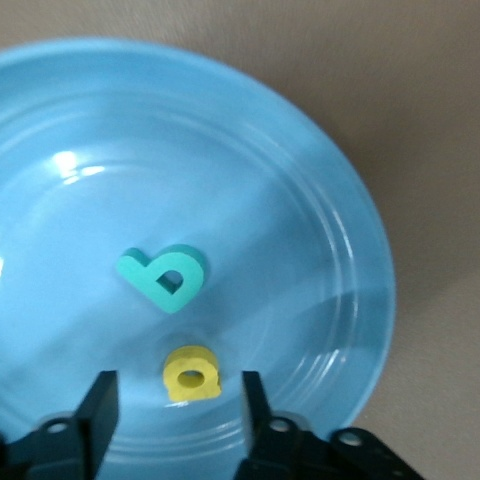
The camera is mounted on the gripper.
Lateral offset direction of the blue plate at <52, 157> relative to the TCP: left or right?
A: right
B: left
B

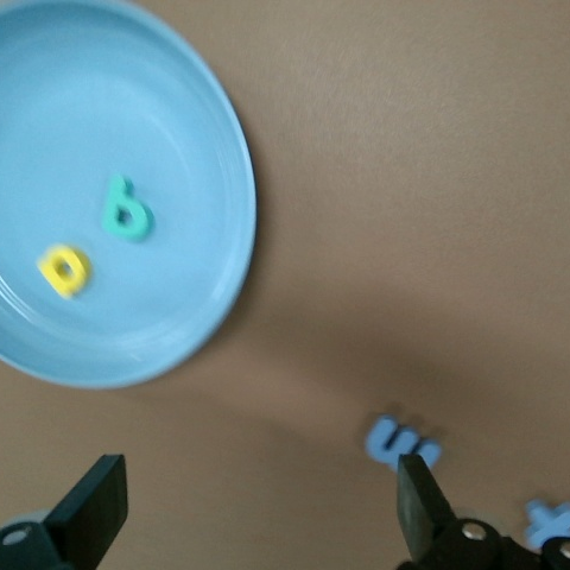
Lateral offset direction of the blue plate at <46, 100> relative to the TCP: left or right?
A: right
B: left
B

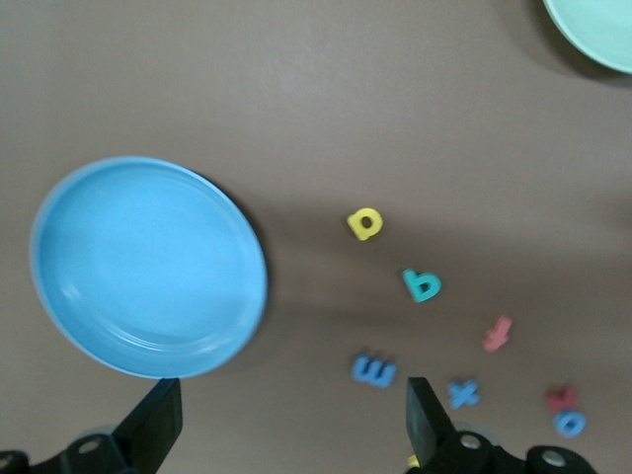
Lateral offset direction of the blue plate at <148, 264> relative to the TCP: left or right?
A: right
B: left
B

